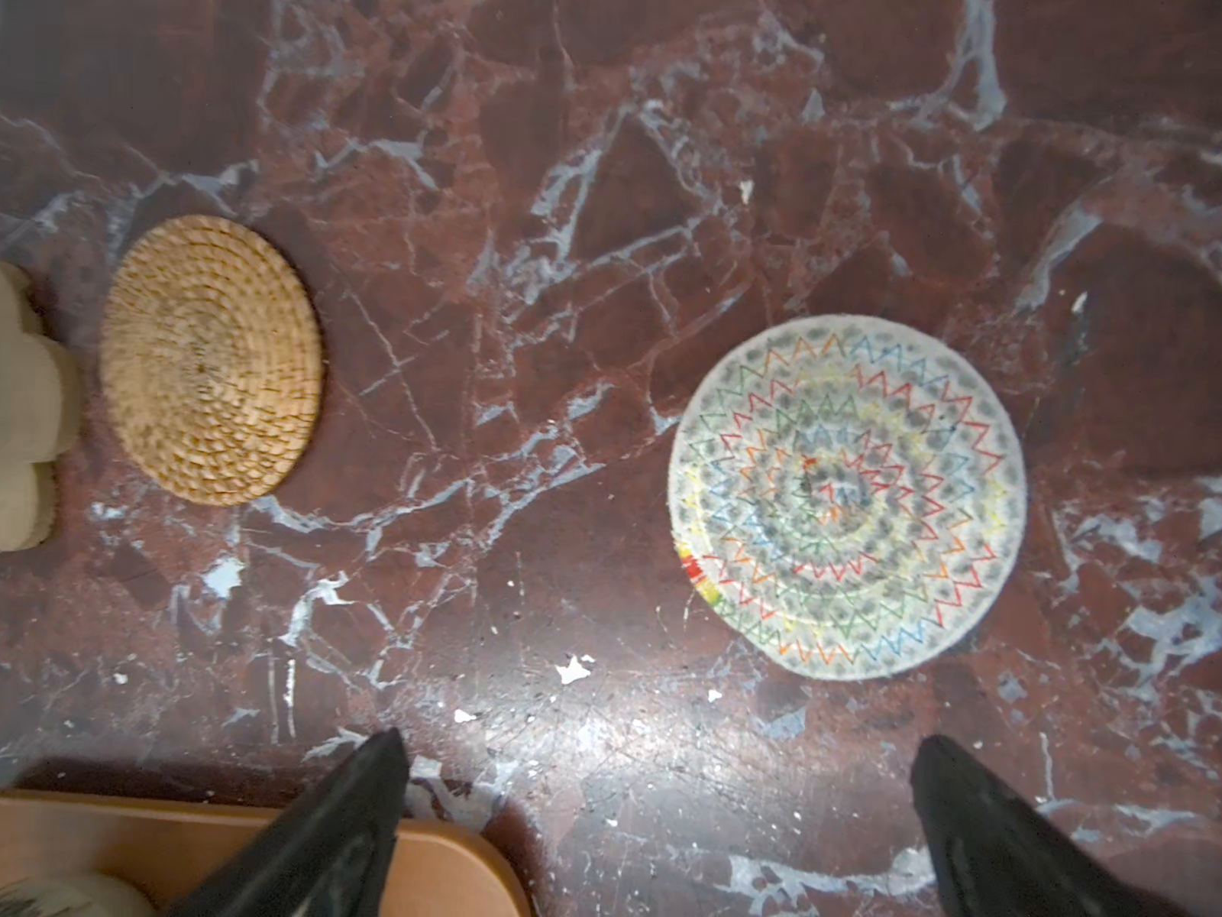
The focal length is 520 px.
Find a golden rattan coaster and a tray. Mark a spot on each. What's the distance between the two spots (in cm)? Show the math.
Golden rattan coaster: pixel (209, 338), depth ≈ 20.5 cm
Tray: pixel (67, 842), depth ≈ 24.6 cm
Offset in the image plane ≈ 23.9 cm
Depth offset = 24.6 - 20.5 = 4.1 cm
Distance = √(offset in the image plane² + depth offset²) = √(23.9² + 4.1²) = 24.2 cm
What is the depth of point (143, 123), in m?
0.209
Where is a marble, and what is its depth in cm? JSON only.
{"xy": [551, 192], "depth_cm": 17.7}
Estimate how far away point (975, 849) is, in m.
0.076
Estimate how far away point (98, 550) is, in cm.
23.2
